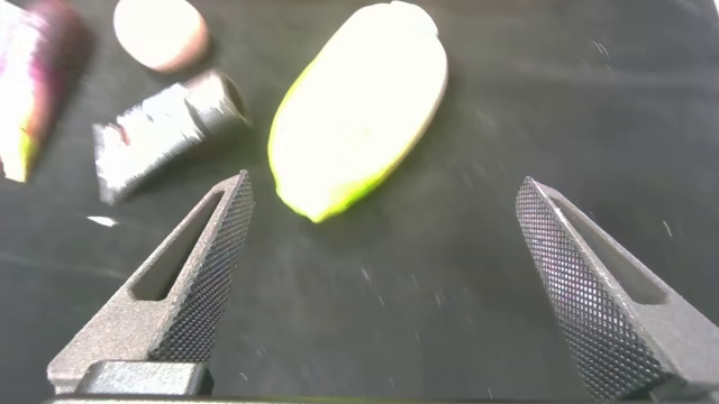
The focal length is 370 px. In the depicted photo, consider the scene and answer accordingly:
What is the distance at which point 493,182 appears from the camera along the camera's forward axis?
0.275 meters

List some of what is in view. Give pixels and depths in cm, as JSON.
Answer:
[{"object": "cabbage", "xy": [360, 107], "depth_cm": 24.0}]

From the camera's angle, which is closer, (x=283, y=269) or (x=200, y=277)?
(x=200, y=277)

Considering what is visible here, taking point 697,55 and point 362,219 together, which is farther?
point 697,55

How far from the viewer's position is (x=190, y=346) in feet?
0.271

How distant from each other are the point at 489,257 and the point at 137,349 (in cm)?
22.9

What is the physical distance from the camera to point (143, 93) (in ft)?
1.091

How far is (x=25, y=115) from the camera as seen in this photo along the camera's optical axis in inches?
11.92

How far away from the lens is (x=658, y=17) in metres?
0.318

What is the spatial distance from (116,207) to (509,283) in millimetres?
305

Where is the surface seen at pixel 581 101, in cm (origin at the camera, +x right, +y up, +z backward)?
(18.2, 8.5, -29.4)

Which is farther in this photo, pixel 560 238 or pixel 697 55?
pixel 697 55

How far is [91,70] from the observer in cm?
34.8

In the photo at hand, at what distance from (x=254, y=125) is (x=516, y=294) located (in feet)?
0.795

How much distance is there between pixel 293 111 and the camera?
245mm

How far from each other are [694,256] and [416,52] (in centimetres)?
23.6

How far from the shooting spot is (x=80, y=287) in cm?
26.8

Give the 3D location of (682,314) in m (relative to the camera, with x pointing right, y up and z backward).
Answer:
(0.068, -0.023, -0.076)
